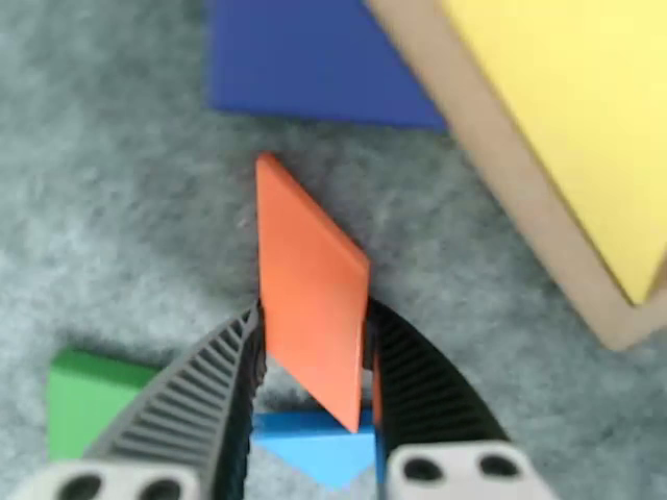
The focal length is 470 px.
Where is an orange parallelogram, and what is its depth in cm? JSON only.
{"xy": [311, 282], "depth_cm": 10.4}
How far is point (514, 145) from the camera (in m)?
0.094
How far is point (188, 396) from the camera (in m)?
0.088
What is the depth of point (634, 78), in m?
0.089
